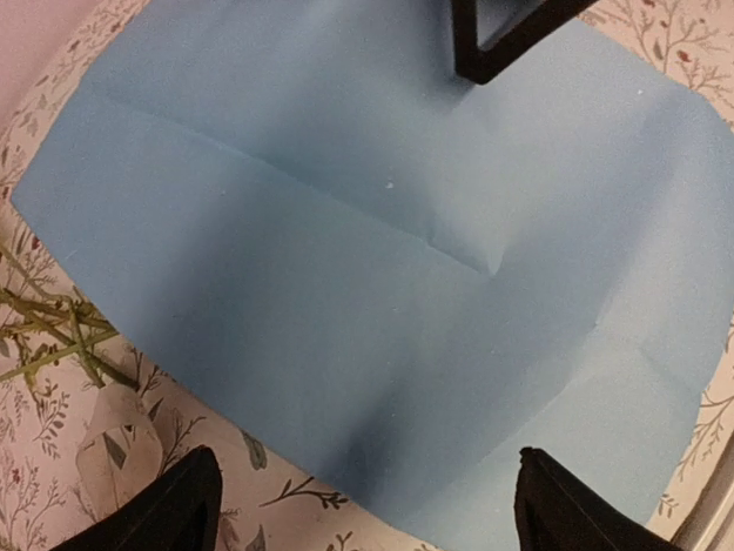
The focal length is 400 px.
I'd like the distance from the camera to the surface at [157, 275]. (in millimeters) Roughly 222 mm.
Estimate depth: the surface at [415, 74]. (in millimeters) Roughly 218 mm.
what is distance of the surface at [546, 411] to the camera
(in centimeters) Roughly 16.5 cm.
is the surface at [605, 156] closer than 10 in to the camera Yes.
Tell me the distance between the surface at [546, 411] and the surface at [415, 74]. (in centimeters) Roughly 19.8 cm.
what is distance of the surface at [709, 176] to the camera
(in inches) Roughly 6.7 in.
